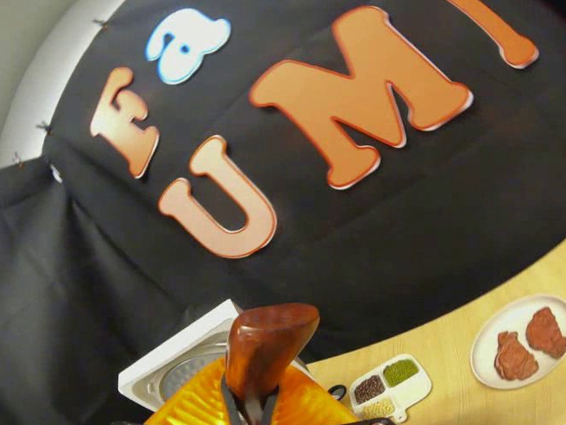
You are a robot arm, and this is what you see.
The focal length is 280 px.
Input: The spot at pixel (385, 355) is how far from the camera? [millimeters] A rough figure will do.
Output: Roughly 521 millimetres
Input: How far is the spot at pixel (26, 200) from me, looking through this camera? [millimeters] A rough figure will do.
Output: Roughly 757 millimetres
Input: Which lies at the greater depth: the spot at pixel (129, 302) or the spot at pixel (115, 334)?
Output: The spot at pixel (129, 302)
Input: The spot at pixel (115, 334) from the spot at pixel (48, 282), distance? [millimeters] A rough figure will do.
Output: Roughly 303 millimetres
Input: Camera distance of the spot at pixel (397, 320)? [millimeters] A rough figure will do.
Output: Roughly 645 millimetres
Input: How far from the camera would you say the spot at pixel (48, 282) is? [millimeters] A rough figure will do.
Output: Roughly 629 millimetres
